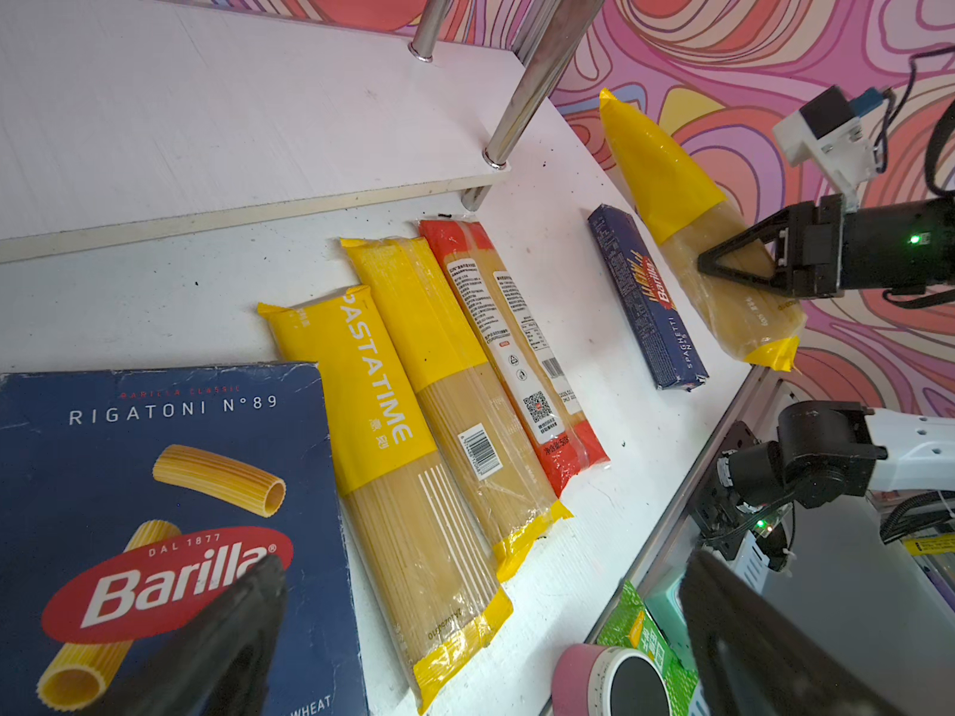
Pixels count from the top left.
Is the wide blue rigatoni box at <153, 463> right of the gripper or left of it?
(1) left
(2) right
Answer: (1) left
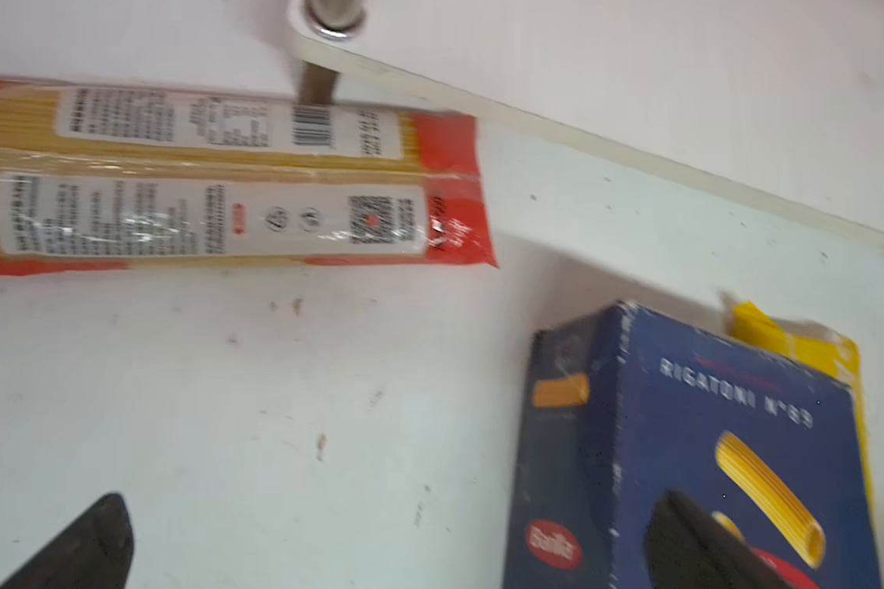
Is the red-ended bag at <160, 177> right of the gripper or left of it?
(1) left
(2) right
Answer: (1) left
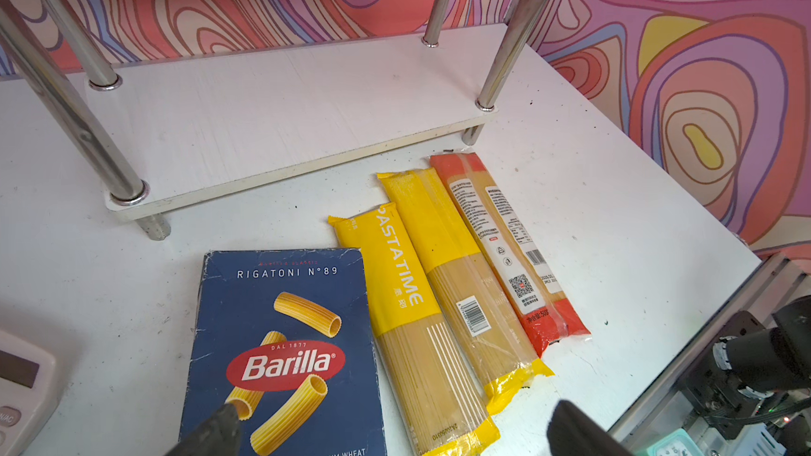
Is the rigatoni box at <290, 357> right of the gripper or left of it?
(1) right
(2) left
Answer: (2) left
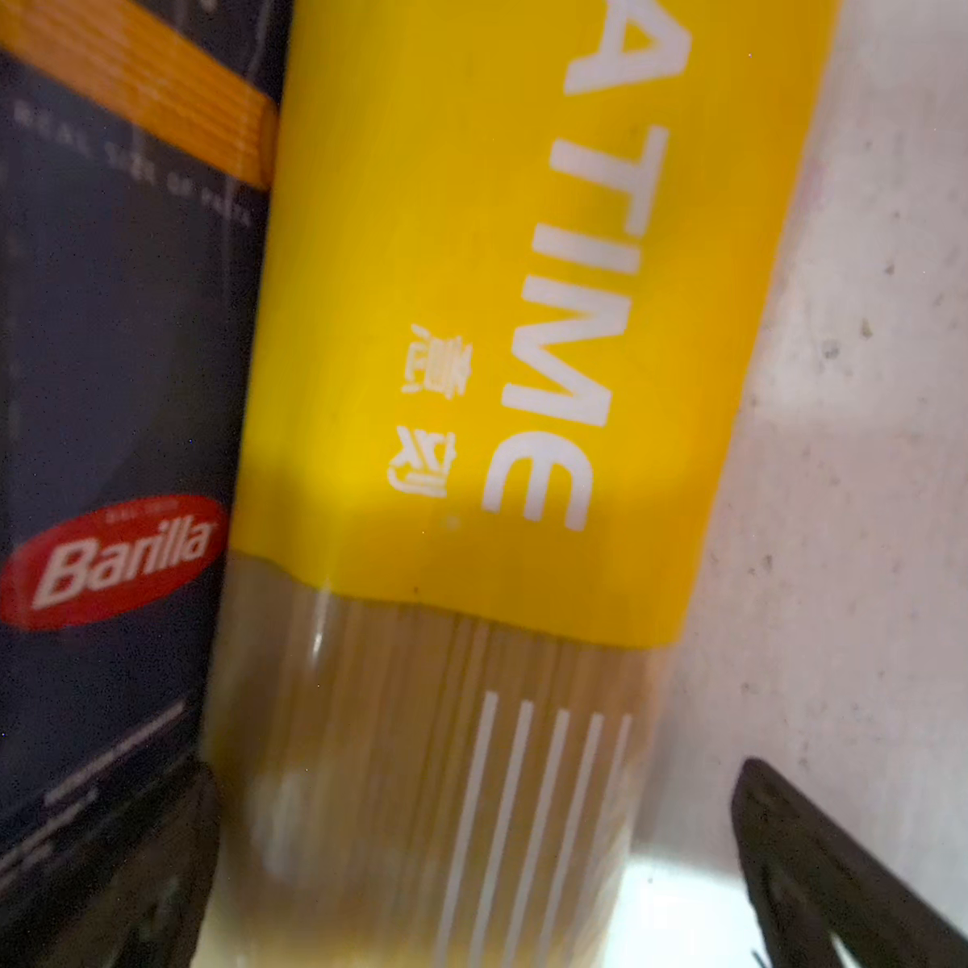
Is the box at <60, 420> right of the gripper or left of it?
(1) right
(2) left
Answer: (2) left
